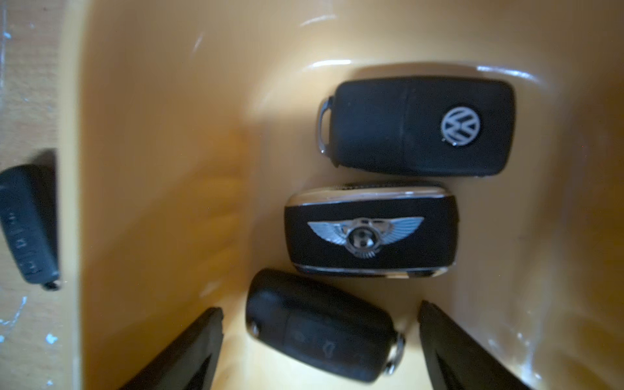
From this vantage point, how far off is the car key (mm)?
91mm
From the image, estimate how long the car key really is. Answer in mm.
75mm
